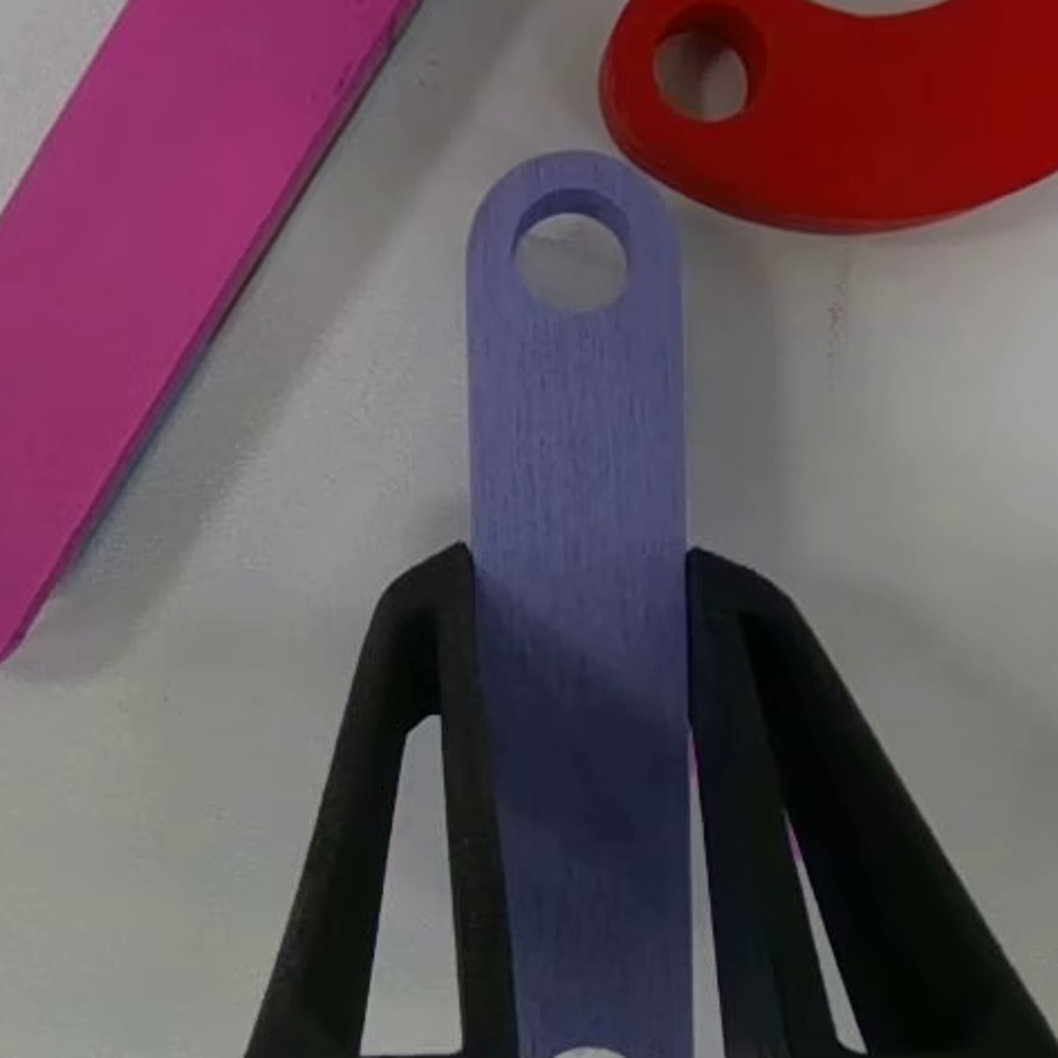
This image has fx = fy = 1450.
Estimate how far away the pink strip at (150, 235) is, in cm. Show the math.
Actual size ≈ 2.1 cm
Edge pixels: (32, 162), (243, 293)
Size in the image = sqrt((243 - 32)^2 + (293 - 162)^2) = 248 px
Distance = focal length * actual size / size in the image = 1450 * 2.1 / 248 = 12.3 cm
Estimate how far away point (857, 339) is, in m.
0.137
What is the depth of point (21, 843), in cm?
14.1
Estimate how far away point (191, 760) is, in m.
0.140
